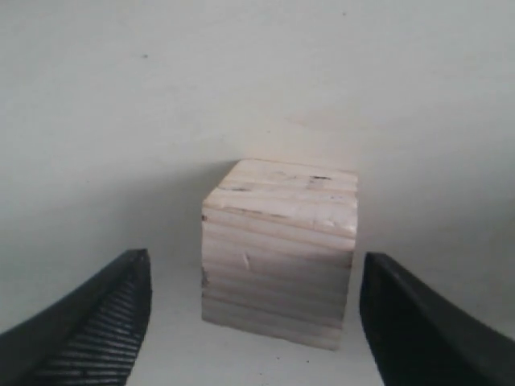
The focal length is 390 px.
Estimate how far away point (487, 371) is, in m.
0.06
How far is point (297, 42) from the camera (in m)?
0.15
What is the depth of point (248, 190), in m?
0.14
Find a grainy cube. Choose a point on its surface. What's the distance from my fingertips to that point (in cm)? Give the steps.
Where the fingertips would meet: pixel (261, 280), depth ≈ 12.0 cm
Grainy cube: pixel (278, 254), depth ≈ 13.1 cm
Forward = object depth - fingertip depth = 13.1 - 12.0 = 1.1 cm
Right of the fingertips ≈ 0.6 cm
Down from the fingertips ≈ -0.6 cm
Distance = √(forward² + right² + down²) = √(1.1² + 0.6² + (-0.6)²) = 1.4 cm
